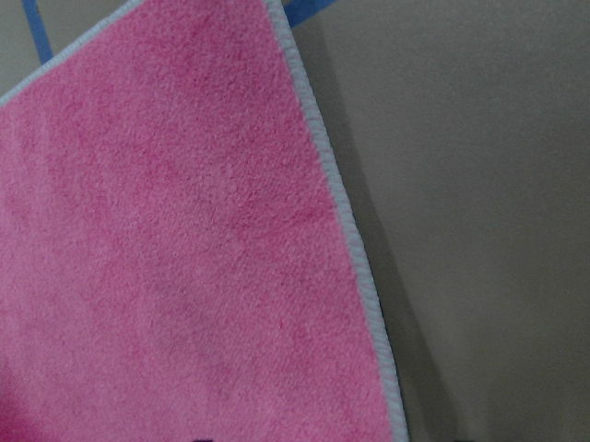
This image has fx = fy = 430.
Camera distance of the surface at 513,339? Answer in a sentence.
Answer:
The depth is 0.145 metres.
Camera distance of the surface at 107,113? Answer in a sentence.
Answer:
The depth is 0.214 metres.
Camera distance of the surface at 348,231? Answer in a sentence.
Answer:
The depth is 0.163 metres.
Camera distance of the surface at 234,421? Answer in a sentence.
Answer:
The depth is 0.189 metres.
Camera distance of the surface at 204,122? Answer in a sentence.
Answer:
The depth is 0.190 metres.
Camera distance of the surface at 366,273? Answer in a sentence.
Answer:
The depth is 0.160 metres.
